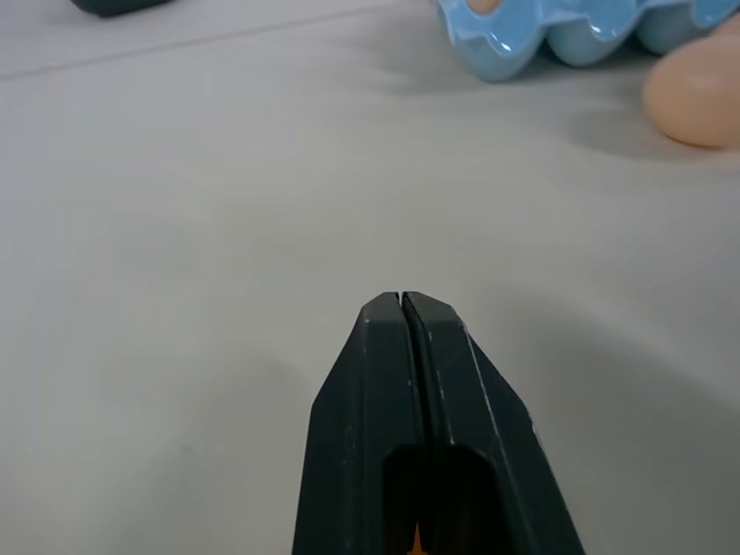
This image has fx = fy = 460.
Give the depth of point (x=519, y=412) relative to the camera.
about 6.4 centimeters
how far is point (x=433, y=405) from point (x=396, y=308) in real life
about 2.4 centimeters
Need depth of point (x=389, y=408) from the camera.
about 6.0 centimeters
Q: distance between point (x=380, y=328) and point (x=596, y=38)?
about 21.3 centimeters
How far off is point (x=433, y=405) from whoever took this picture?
about 6.3 centimeters
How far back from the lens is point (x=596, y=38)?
about 21.2 centimeters
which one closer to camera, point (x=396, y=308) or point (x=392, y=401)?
point (x=392, y=401)
